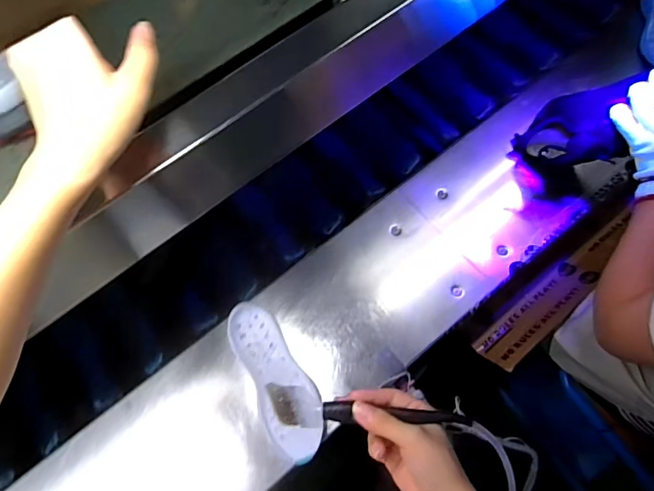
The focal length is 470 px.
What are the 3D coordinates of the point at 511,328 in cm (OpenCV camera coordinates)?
(33.4, 15.0, 85.2)

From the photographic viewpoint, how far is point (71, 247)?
2.231 feet

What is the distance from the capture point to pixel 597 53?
92.8cm

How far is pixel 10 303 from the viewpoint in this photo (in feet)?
0.917

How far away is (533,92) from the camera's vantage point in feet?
3.019

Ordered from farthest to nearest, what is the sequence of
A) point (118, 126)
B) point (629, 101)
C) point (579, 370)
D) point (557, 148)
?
1. point (579, 370)
2. point (557, 148)
3. point (629, 101)
4. point (118, 126)

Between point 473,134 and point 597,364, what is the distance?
1.478 ft

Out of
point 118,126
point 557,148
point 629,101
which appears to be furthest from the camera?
point 557,148

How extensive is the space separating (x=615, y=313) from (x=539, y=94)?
49.2 centimetres

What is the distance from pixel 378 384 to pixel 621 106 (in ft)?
1.732

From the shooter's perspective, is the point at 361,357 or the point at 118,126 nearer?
the point at 118,126

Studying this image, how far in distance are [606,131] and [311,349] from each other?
2.349 ft

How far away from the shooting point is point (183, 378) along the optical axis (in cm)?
71.1

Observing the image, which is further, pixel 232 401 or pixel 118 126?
pixel 232 401

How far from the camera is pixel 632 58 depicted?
0.889 metres

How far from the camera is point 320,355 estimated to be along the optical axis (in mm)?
1079

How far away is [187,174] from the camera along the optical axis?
2.626 feet

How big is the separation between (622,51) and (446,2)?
41.0 cm

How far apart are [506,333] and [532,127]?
367 mm

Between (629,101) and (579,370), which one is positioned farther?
(579,370)

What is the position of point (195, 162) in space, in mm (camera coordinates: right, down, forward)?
(-224, -140, 802)

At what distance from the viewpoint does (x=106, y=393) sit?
754 millimetres

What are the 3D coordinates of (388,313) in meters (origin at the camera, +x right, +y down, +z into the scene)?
(0.097, 0.109, 0.753)
